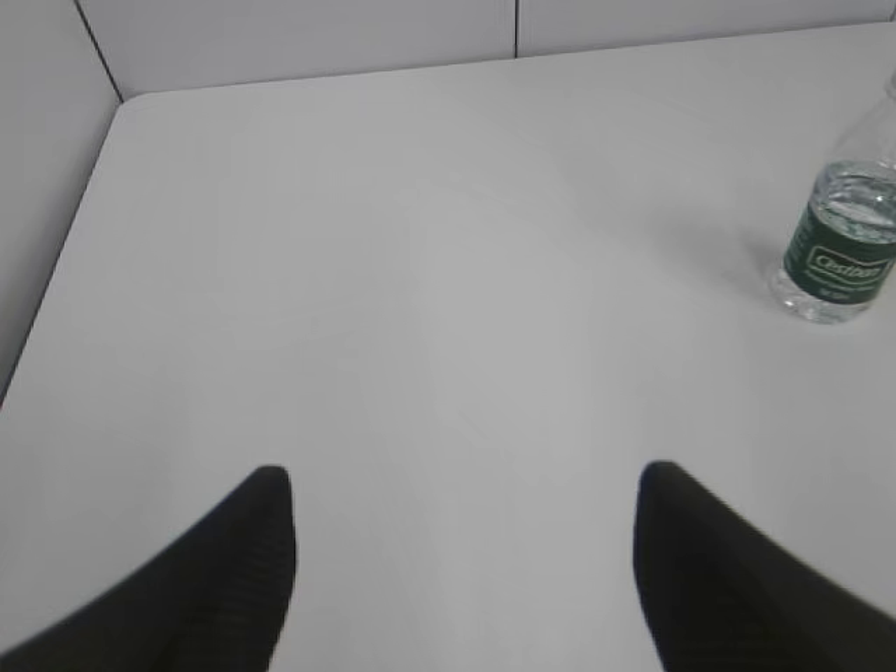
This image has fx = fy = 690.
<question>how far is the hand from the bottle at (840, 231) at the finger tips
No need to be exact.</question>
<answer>37 centimeters.</answer>
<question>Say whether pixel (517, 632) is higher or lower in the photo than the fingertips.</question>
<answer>Lower.</answer>
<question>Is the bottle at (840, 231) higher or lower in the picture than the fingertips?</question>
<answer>Higher.</answer>
